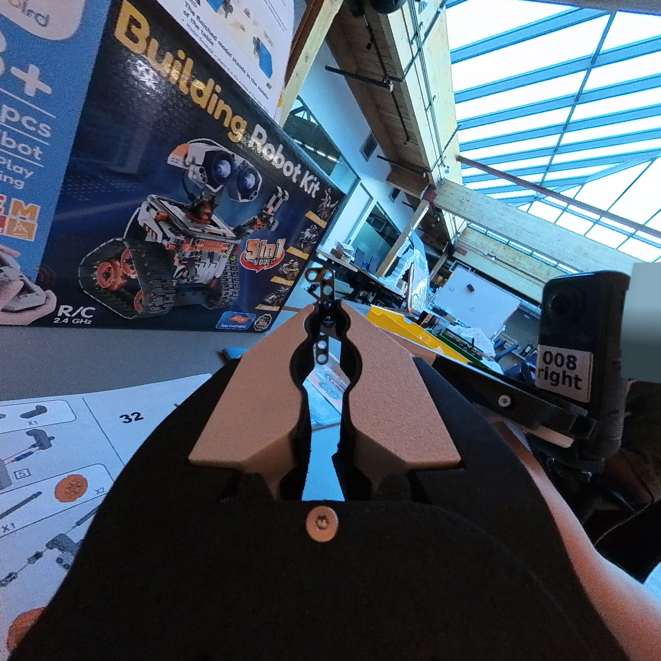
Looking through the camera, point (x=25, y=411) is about 0.5 ft away.
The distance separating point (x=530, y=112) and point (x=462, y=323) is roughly 13.3 ft.
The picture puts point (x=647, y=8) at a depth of 5.2 ft.
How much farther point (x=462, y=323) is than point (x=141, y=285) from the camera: 11.2 ft.
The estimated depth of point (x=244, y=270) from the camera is 1.0 ft.
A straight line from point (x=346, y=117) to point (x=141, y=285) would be 19.7 ft long.
